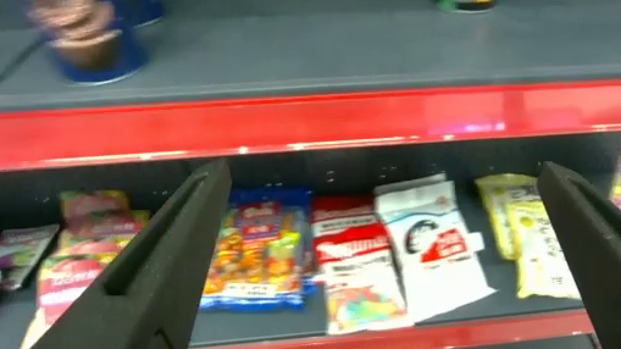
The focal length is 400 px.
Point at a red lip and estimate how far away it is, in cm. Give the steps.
Pixel: (358, 118)
Opposite edges: (361, 92), (364, 145)
Span in pixels = √((364 − 361)² + (145 − 92)²) = 53 px
True span ≈ 3.9 cm
Depth = focal length × true span / span in pixels = 400 × 3.9 / 53 = 29.4 cm
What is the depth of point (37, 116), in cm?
28.3
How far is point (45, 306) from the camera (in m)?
0.607
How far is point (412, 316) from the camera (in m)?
0.615
